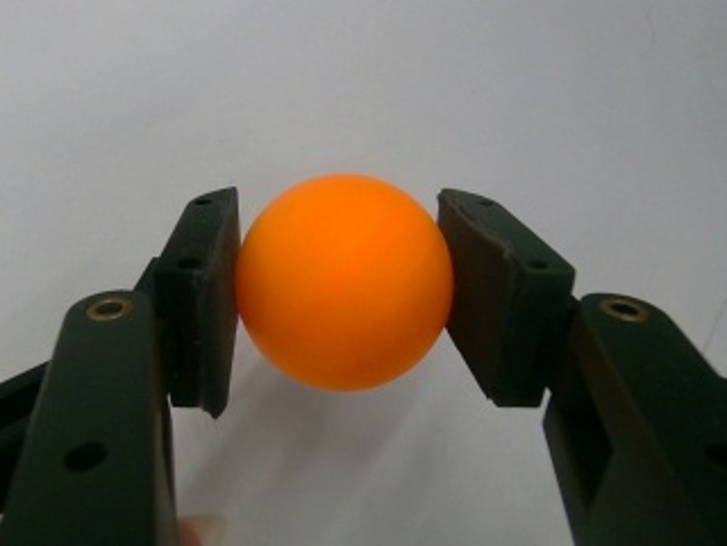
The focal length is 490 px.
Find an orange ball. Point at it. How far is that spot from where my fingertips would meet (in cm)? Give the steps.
Where the fingertips would meet: at (328, 251), depth ≈ 10.8 cm
Orange ball: at (344, 274), depth ≈ 8.7 cm
Ahead = object depth − fingertip depth = 8.7 − 10.8 = -2.1 cm
Right of the fingertips ≈ 0.2 cm
Down from the fingertips ≈ 0.5 cm
Total distance = √(ahead² + right² + down²) = √((-2.1)² + 0.2² + 0.5²) = 2.2 cm
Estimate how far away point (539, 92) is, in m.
0.20
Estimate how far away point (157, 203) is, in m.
0.15
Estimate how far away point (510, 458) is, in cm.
13.3
